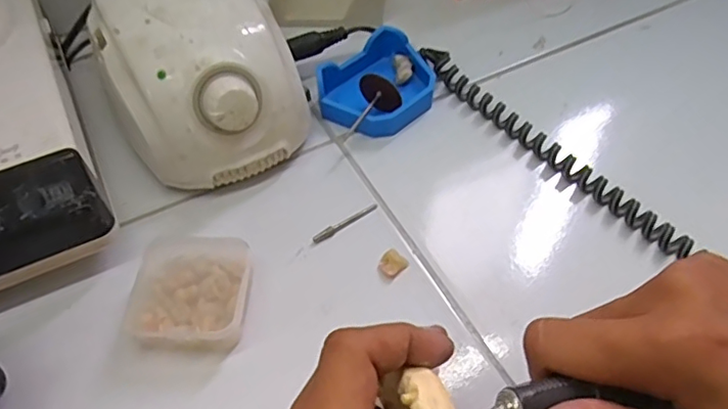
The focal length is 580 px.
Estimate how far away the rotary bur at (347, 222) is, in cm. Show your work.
Edges: (312, 243), (376, 204)
Physical size ≈ 4.3 cm
Apparent size = √((376 - 312)² + (243 - 204)²) = 75 px
Distance from the camera = focal length × physical size / apparent size = 580 × 4.3 / 75 = 33.3 cm
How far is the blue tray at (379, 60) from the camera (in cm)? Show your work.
Edges: (323, 117), (421, 56)
Physical size ≈ 7.7 cm
Apparent size = √((421 - 323)² + (117 - 56)²) = 115 px
Distance from the camera = focal length × physical size / apparent size = 580 × 7.7 / 115 = 38.8 cm
